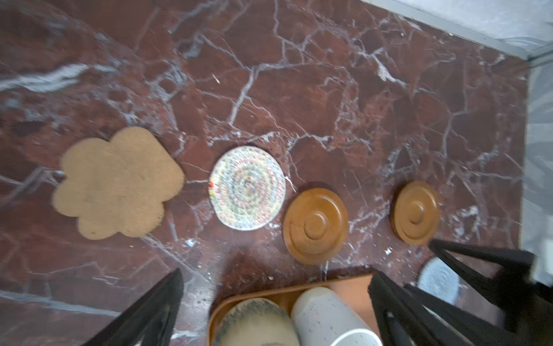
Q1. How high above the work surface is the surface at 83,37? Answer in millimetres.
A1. 0

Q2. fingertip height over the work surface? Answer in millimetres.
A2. 183

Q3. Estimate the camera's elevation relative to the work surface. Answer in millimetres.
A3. 272

